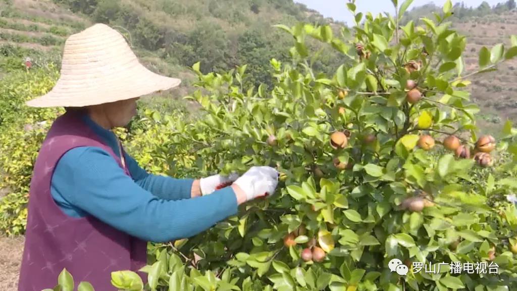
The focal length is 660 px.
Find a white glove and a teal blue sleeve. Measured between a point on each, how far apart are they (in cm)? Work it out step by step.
White glove: pixel (258, 182), depth ≈ 164.8 cm
Teal blue sleeve: pixel (131, 200), depth ≈ 157.3 cm
Difference in the image plane ≈ 30.8 cm
Depth difference = 164.8 − 157.3 = 7.5 cm
Straight-line distance = √(difference in the image plane² + depth difference²) = √(30.8² + 7.5²) = 31.7 cm
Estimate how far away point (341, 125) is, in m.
1.611
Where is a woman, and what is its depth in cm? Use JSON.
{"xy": [107, 180], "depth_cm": 157.2}
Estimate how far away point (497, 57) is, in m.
1.386
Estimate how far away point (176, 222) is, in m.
1.595
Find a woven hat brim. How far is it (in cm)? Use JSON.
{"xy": [106, 92], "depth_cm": 168.3}
